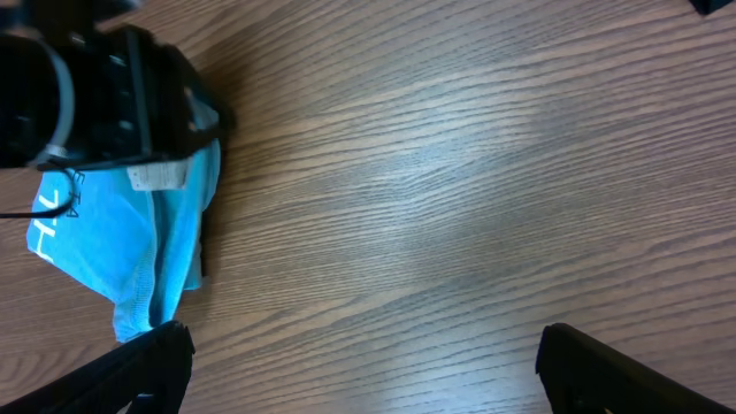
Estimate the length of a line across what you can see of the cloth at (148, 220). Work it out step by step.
Real size ≈ 16.4 cm
Opposite edges: (84, 284), (219, 151)
Size in pixels = √((219 − 84)² + (284 − 151)²) = 190 px
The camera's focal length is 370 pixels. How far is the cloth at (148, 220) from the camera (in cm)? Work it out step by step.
Depth = focal length × real size / size in pixels = 370 × 16.4 / 190 = 31.9 cm
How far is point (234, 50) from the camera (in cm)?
34.4
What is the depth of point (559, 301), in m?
0.288
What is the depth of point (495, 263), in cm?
29.8
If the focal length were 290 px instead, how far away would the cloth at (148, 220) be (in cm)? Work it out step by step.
Depth = focal length × real size / size in pixels = 290 × 16.4 / 190 = 25.0 cm
